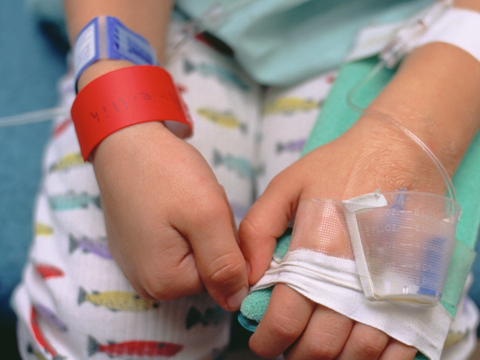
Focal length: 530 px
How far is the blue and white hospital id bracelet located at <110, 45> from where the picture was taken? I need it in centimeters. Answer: 27.7cm, roughly.
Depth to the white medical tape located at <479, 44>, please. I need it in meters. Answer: The camera is 0.284m from the white medical tape located at <479, 44>.
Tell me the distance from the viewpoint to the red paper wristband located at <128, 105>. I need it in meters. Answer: 0.254m.
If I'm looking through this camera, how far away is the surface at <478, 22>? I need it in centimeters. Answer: Depth: 28.8cm.
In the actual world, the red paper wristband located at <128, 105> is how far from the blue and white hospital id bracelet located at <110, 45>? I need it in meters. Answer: roughly 0.044m
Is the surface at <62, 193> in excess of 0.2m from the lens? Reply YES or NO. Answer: YES
